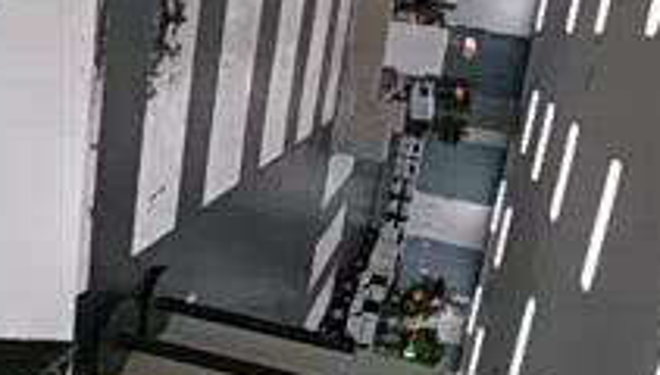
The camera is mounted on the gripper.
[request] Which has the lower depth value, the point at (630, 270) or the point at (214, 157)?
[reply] point at (214, 157)
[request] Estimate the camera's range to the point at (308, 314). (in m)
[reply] 7.68
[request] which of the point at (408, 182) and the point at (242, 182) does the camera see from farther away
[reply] point at (408, 182)
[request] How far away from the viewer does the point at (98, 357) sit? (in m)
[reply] 2.49
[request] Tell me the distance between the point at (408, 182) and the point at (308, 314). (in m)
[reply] 6.22
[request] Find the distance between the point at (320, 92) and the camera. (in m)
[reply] 5.65
